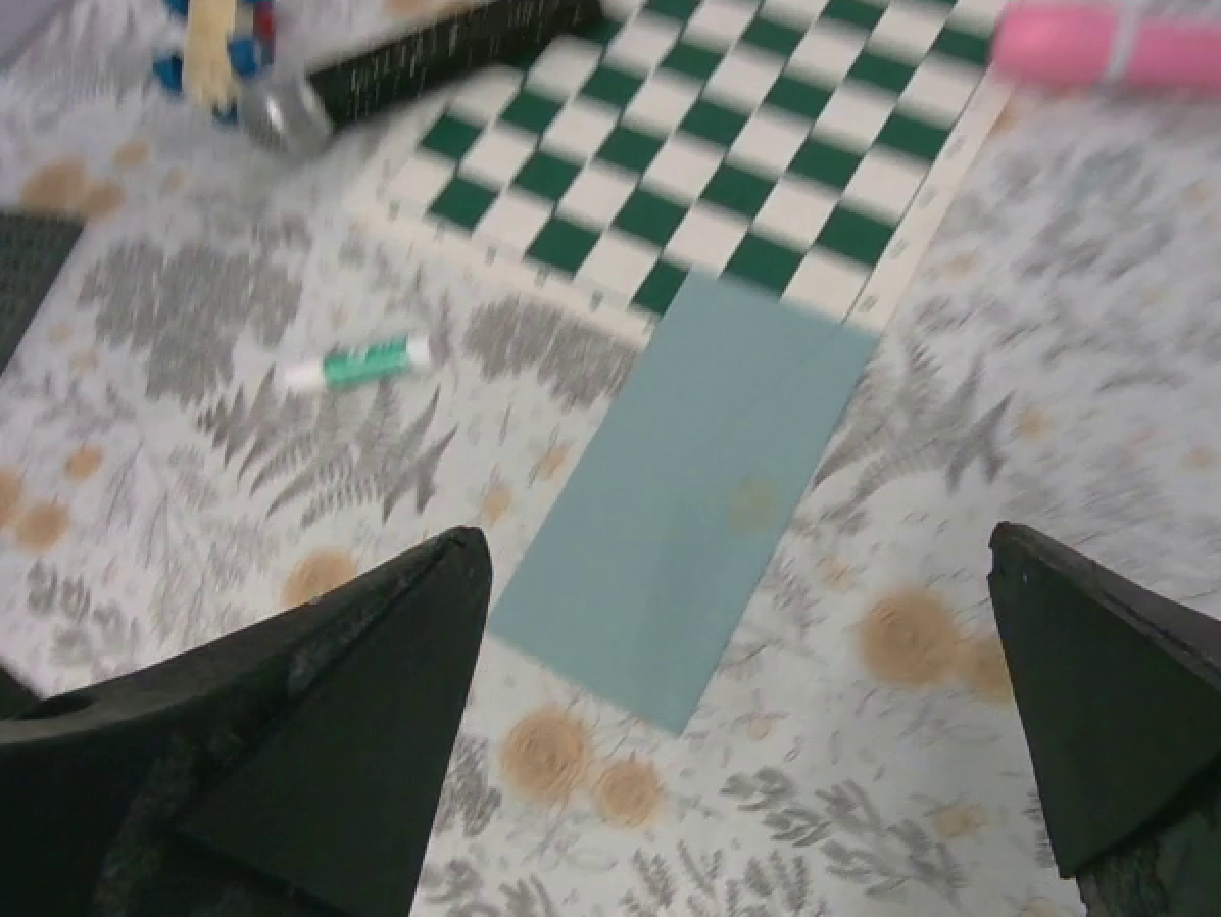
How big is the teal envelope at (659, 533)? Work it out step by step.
True size ≈ 21.6 cm
Opposite edges: (582, 682), (779, 303)
Size in the image = √((779 - 582)² + (682 - 303)²) = 427 px
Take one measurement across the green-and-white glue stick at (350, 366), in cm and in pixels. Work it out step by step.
True size ≈ 8.6 cm
Opposite edges: (285, 382), (430, 348)
Size in the image = √((430 - 285)² + (382 - 348)²) = 149 px
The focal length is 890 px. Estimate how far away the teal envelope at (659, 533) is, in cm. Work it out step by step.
Depth = focal length × true size / size in the image = 890 × 21.6 / 427 = 45.0 cm
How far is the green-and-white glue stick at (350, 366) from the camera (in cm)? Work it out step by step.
Depth = focal length × true size / size in the image = 890 × 8.6 / 149 = 51.4 cm
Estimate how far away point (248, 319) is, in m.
0.512
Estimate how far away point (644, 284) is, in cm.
48.7
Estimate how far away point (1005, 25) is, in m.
0.482
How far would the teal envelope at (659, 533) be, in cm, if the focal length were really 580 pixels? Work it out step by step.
Depth = focal length × true size / size in the image = 580 × 21.6 / 427 = 29.3 cm
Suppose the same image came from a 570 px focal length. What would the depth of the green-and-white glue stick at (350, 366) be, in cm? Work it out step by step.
Depth = focal length × true size / size in the image = 570 × 8.6 / 149 = 32.9 cm
